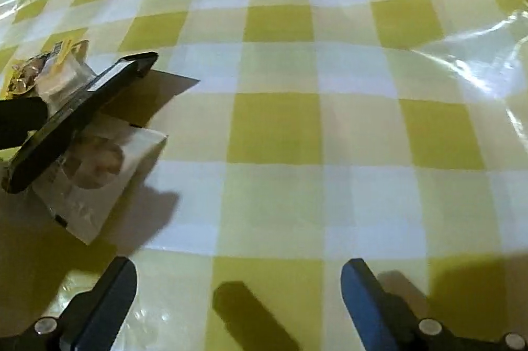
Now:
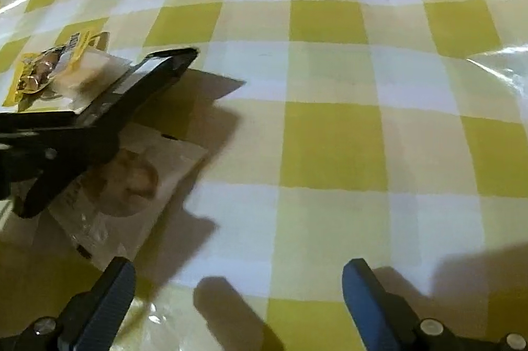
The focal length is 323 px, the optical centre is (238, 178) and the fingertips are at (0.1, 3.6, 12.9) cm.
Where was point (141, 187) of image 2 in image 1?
[110, 165]
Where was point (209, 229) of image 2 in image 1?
[166, 199]
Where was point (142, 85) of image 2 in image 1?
[110, 84]
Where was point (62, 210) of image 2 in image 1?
[43, 186]
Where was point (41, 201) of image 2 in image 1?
[26, 179]
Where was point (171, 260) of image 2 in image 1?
[134, 226]
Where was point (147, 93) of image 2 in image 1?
[115, 90]
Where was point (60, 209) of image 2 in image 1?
[41, 185]
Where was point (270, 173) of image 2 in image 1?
[219, 152]
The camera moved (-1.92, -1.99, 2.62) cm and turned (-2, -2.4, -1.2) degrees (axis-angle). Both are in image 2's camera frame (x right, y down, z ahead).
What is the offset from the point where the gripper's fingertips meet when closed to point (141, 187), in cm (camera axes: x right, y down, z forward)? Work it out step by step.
Same point in image 1: (110, 165)
Lens distortion: small
Corrected for the turn = (110, 165) rotated by (2, 2.4, 1.2) degrees = (126, 151)
Shift in y = 151 - 187 = -36 px
Pixels from centre = 151 - 178 = -27 px
Depth = (focal length * move down - pixels from centre * move ahead) / shift = (323 * (-1.99) - (-27) * 2.62) / (-36) = (-642.77 - (-70.74)) / (-36) = -572.03 / (-36) = 15.9 cm
Right of the camera = (x - centre x) * depth / focal length = (141 - 238) * 15.9 / 323 = -4.8 cm
Down from the camera = (y - centre y) * depth / focal length = (187 - 178) * 15.9 / 323 = 0.4 cm
Offset = (right, down, depth) - fingertips = (-4.8, 0.4, 15.9) - (0.1, 3.6, 12.9) = (-4.9, -3.2, 3.0) cm
Between the fingers? no
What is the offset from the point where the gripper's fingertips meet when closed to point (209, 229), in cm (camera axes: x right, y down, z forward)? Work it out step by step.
Same point in image 1: (166, 199)
Lens distortion: small
Corrected for the turn = (166, 199) rotated by (2, 2.4, 1.2) degrees = (180, 186)
Shift in y = 186 - 229 = -43 px
Pixels from centre = 186 - 178 = 8 px
Depth = (focal length * move down - pixels from centre * move ahead) / shift = (323 * (-1.99) - 8 * 2.62) / (-43) = (-642.77 - 20.96) / (-43) = -663.73 / (-43) = 15.4 cm
Right of the camera = (x - centre x) * depth / focal length = (209 - 238) * 15.4 / 323 = -1.4 cm
Down from the camera = (y - centre y) * depth / focal length = (229 - 178) * 15.4 / 323 = 2.4 cm
Offset = (right, down, depth) - fingertips = (-1.4, 2.4, 15.4) - (0.1, 3.6, 12.9) = (-1.5, -1.2, 2.5) cm
Between the fingers? no
